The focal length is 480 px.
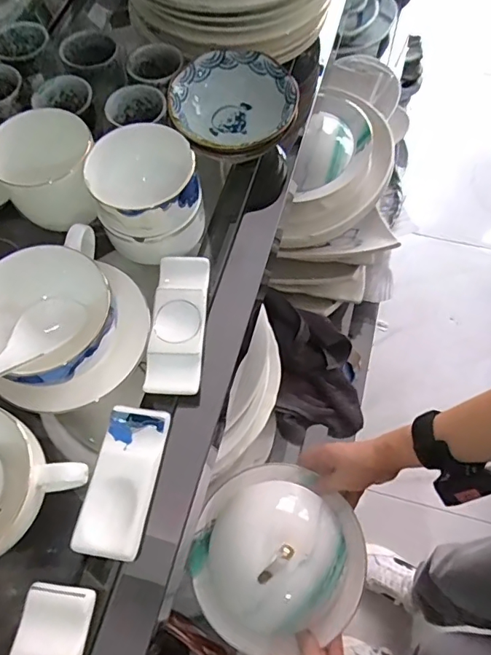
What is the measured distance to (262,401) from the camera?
531mm

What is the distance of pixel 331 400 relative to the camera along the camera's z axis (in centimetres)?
65.8

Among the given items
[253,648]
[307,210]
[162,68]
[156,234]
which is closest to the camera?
[156,234]

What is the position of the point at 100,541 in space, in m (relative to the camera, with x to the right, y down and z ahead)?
(-0.082, 0.121, 0.272)

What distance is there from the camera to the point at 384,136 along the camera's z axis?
61.4 centimetres

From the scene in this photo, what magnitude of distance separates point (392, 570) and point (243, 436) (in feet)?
2.454

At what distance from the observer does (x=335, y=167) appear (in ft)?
1.976

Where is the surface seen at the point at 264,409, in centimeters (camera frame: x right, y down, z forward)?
(2.1, 9.2, 53.3)

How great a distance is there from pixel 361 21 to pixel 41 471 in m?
1.011

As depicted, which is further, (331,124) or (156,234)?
(331,124)

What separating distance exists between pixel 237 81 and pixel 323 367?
15.04 inches

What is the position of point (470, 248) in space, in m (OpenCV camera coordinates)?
(0.669, -0.236, 1.412)

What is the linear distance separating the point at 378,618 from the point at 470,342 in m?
0.760

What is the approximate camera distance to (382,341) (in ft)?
4.377

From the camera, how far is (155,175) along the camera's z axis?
0.352 m

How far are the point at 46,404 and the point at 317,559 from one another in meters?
0.349

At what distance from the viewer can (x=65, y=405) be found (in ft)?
1.019

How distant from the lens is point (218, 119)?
405 mm

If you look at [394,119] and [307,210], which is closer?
[307,210]

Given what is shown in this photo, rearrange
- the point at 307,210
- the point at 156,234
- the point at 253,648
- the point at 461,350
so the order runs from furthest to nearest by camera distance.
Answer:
the point at 461,350 > the point at 307,210 > the point at 253,648 > the point at 156,234

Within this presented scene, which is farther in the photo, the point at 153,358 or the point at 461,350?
the point at 461,350

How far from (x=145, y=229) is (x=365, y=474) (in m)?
0.351

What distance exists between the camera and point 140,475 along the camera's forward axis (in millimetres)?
290
